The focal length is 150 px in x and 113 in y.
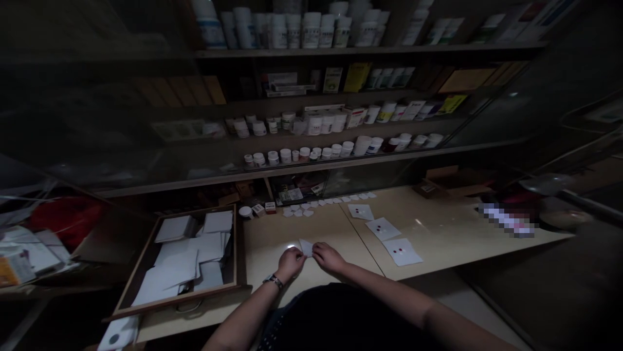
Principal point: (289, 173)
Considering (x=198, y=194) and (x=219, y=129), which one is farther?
(x=198, y=194)

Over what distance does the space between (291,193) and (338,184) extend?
0.24 metres

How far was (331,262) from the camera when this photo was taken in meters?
0.48

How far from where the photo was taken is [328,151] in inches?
21.11

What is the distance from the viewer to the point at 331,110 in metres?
0.47

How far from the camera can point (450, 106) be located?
0.53 m

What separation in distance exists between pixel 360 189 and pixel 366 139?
38.7 centimetres

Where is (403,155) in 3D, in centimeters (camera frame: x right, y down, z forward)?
(43.5, -9.3, 58.8)

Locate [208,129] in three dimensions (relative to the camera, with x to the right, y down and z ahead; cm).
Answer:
(-24.1, -17.5, 45.4)

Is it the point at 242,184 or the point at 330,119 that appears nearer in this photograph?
the point at 330,119

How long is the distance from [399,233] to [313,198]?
386 millimetres

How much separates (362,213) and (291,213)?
321 mm

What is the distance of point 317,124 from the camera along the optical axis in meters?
0.45

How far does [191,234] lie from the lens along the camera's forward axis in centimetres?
60.3

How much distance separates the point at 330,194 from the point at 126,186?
86.8 centimetres

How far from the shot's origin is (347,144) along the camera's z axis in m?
0.53

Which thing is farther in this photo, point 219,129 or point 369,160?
point 369,160

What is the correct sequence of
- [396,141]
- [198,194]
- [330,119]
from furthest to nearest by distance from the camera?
[198,194] > [396,141] > [330,119]

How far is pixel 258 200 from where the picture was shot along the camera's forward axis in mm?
768

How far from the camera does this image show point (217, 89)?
1.254 ft

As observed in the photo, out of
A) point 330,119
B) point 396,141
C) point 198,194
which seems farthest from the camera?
point 198,194

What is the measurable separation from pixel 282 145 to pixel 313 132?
0.376 feet

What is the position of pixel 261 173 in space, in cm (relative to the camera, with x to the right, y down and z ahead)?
(-9.1, -0.2, 50.0)
